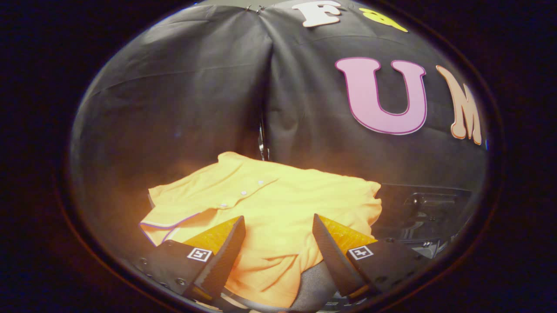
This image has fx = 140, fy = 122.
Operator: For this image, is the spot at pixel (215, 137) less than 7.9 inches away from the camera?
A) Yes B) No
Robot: B)
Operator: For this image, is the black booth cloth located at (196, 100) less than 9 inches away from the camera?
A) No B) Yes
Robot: A)
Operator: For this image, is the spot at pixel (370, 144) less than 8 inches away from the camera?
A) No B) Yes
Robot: A)
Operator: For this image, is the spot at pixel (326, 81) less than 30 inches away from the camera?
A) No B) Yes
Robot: B)
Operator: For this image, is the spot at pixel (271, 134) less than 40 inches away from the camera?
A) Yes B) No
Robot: A)
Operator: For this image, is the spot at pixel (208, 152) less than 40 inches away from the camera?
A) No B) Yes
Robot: B)
